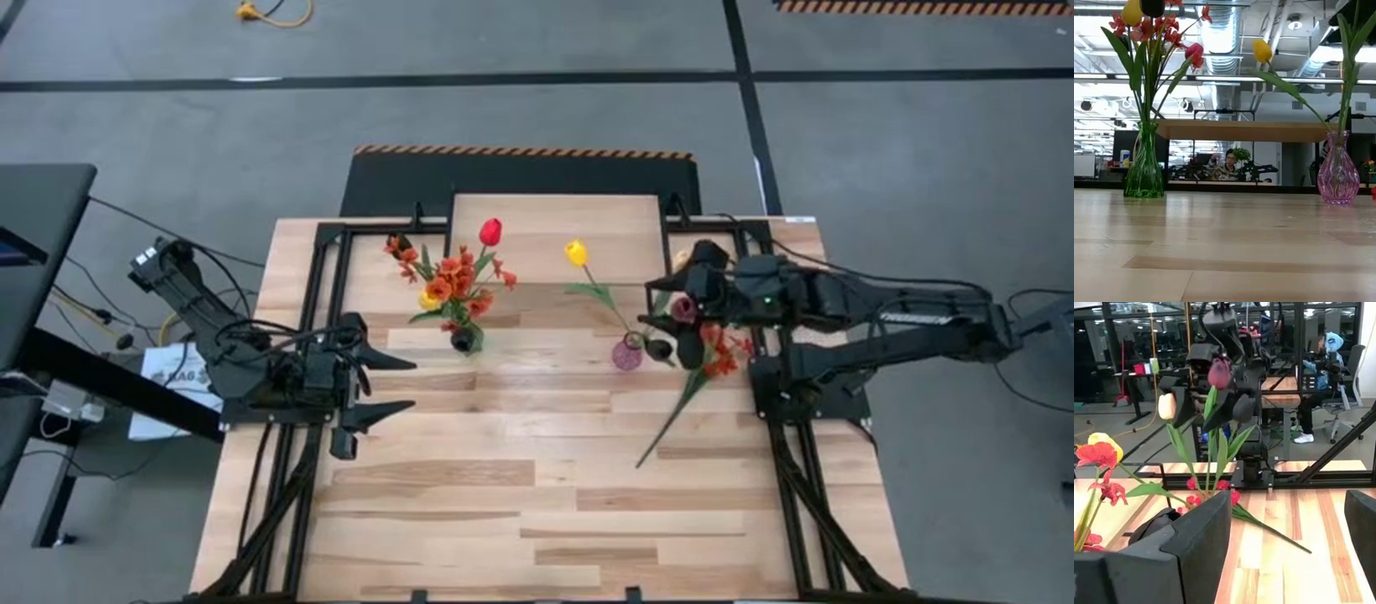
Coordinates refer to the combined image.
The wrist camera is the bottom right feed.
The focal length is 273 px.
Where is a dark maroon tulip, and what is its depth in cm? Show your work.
Pixel: (1219, 371)
Edge pixels: (1216, 387), (1225, 357)
Size in the image = sqrt((1225 - 1216)^2 + (387 - 357)^2) = 31 px
Actual size: about 5.0 cm
Depth = focal length * actual size / size in the image = 273 * 5.0 / 31 = 44.0 cm
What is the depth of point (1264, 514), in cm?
67.9
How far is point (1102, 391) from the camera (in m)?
5.008
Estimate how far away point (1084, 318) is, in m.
4.540
